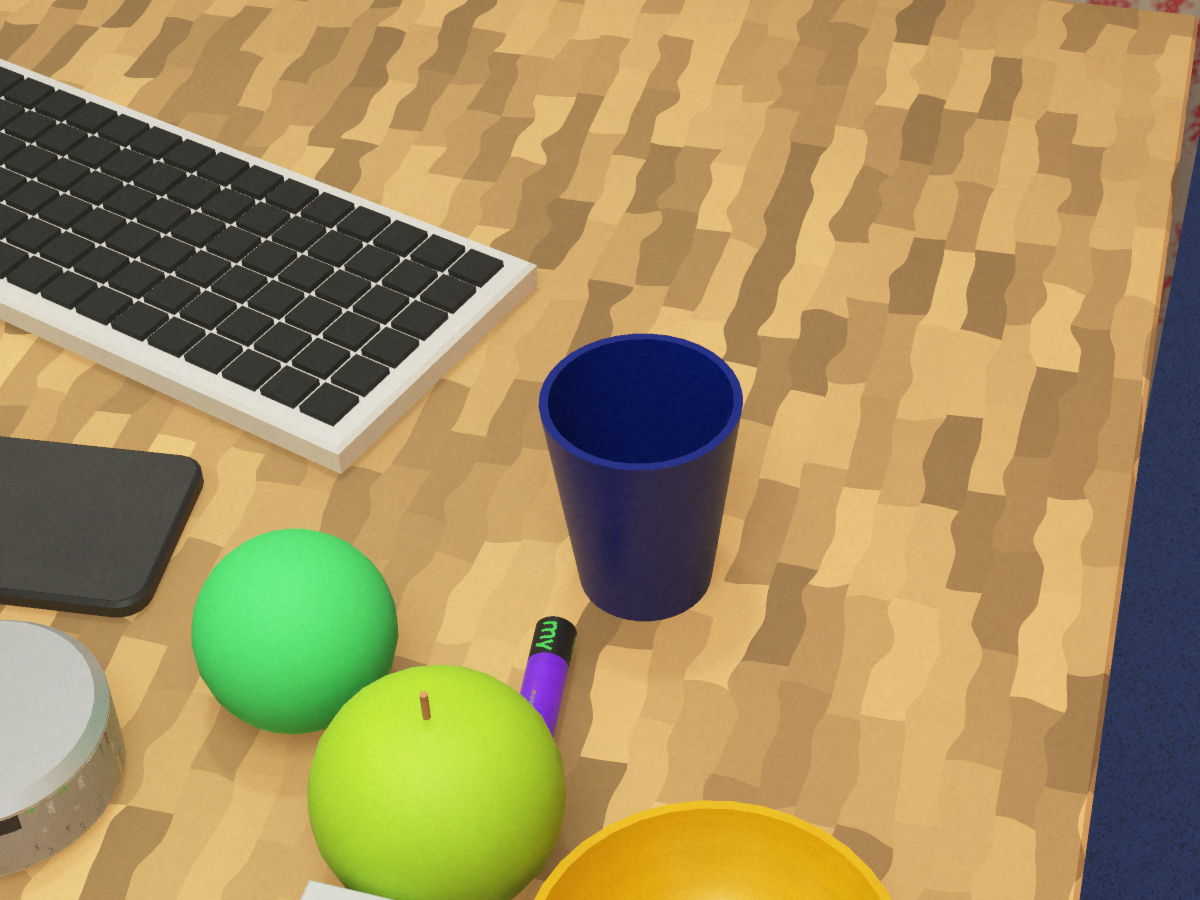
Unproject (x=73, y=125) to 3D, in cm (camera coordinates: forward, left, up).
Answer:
(94.8, 23.2, 14.3)

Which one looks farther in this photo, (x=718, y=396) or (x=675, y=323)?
(x=675, y=323)

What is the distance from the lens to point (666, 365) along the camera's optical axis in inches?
28.74

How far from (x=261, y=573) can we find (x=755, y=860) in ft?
0.581

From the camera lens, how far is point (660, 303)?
2.847 ft

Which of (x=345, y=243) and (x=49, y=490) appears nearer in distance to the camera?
(x=49, y=490)

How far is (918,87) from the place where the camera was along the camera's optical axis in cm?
97.3

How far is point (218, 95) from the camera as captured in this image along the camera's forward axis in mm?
988

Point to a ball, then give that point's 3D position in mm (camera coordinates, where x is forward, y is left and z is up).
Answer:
(293, 629), at (667, 95, -56)

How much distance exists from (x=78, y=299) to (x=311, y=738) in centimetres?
24.2

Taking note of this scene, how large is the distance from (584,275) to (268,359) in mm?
139

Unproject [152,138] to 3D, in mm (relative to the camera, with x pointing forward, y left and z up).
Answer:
(935, 195, 136)

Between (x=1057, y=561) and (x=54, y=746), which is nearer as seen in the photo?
(x=54, y=746)

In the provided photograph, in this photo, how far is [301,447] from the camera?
803 mm

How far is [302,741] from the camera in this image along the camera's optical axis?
0.709m

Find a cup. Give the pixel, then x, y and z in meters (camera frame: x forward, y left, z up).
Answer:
(649, 508), at (0.694, -0.016, -0.019)

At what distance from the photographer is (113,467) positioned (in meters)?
0.797

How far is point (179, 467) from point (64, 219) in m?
0.158

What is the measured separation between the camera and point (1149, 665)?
1818mm
